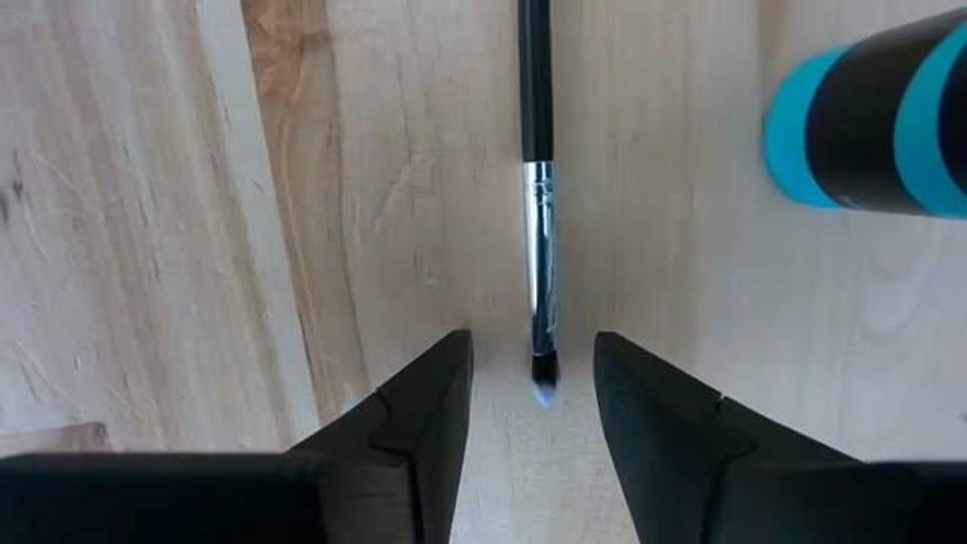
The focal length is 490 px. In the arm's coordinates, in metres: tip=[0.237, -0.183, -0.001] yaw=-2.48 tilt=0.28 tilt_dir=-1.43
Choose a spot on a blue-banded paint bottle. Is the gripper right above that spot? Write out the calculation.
Blue-banded paint bottle: pixel (865, 138)
Spot straight below the gripper: (531, 361)
Error right in the image ≈ 0.050 m
Error up in the image ≈ 0.045 m
Image right, in the arm's axes = (cos(yaw), sin(yaw)) = (cos(-2.48), sin(-2.48)) = (-0.789, -0.614)
Image up, in the arm's axes = (-sin(yaw), cos(yaw)) = (0.614, -0.789)
Move = error right × image right + error up × image up = 0.050 × (-0.789, -0.614) + 0.045 × (0.614, -0.789) = (-0.012, -0.066) m
Goal = tip + move = (0.237, -0.183) + (-0.012, -0.066) = (0.225, -0.249) m
Length of the move = √((-0.012)² + (-0.066)²) = 0.067 m
Lined up (within 0.02 m)? 0.067 ≥ 0.02, so no
